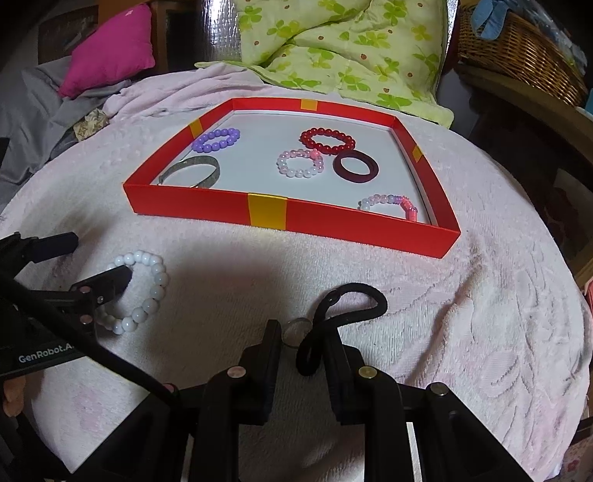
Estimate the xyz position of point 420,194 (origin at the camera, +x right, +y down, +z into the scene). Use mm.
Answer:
(124, -49, 213)

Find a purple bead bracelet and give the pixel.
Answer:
(216,140)

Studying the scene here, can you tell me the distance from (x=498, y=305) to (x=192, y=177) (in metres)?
0.290

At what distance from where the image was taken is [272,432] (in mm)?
82

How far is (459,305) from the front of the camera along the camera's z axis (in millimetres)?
124

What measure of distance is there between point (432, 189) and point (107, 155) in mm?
429

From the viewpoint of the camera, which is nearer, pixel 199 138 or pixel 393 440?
pixel 393 440

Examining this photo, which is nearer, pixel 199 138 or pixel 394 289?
pixel 394 289

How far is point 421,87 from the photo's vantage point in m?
0.616

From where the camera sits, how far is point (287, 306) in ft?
0.421

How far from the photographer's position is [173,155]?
21.8 centimetres

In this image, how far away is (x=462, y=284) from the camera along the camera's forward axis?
5.82 inches

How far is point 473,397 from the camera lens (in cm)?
8.9

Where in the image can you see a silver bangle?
(201, 169)

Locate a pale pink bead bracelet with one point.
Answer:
(300, 163)

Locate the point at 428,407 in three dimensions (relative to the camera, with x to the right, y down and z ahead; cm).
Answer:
(4.4, 5.3, 5.4)

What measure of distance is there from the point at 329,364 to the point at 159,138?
0.364 m

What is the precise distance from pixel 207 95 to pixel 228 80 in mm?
61

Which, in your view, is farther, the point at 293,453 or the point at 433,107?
the point at 433,107

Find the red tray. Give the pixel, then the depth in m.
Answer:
[332, 224], 0.154 m

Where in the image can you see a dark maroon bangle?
(355, 167)

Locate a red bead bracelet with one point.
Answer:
(327,141)

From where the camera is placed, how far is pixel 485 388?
9.2cm
